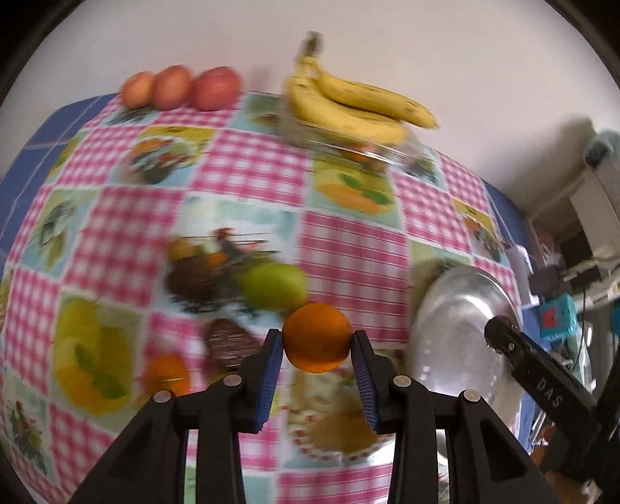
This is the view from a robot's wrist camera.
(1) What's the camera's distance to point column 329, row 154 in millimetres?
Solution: 273 millimeters
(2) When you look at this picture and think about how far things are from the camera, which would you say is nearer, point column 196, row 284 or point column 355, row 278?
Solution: point column 196, row 284
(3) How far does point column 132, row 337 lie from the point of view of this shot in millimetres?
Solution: 155 millimeters
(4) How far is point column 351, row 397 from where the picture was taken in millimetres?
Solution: 188 millimeters
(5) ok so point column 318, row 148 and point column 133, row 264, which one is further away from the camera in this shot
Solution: point column 318, row 148
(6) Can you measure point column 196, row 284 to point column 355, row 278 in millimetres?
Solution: 145 millimeters
